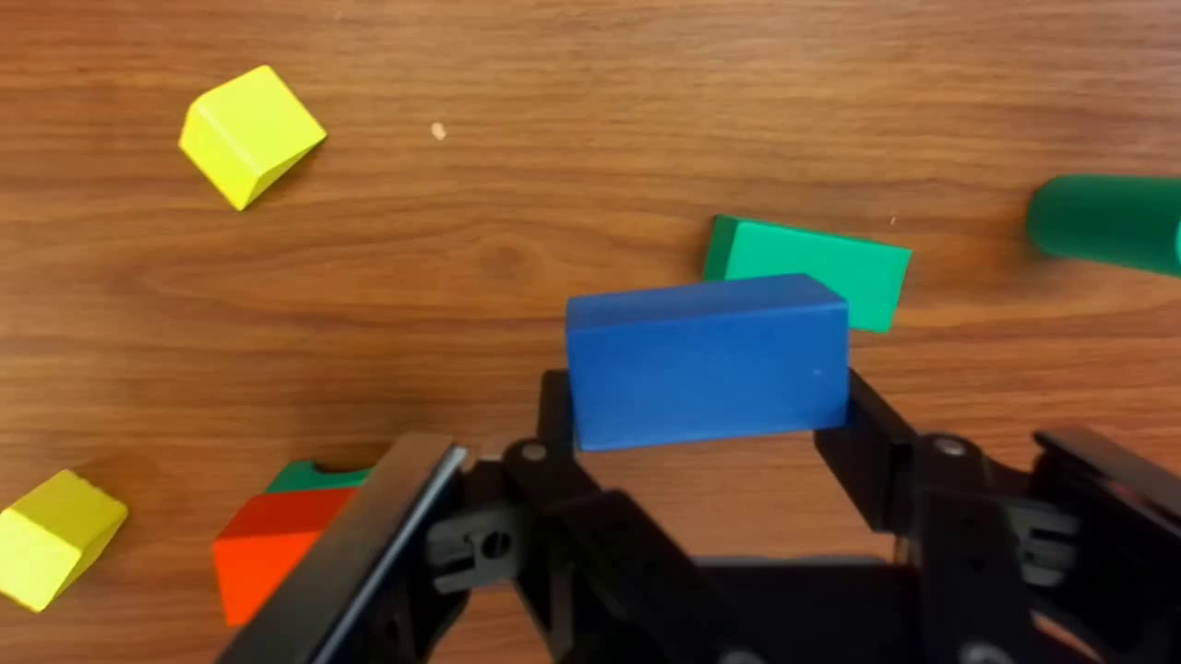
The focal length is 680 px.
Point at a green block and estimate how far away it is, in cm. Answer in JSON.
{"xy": [817, 254], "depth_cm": 22.8}
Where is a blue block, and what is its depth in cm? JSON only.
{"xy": [709, 373], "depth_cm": 15.7}
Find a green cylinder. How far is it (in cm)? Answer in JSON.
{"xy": [1102, 220], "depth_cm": 22.7}
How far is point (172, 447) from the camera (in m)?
0.266
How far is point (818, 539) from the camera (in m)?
0.292
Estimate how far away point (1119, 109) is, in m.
0.255
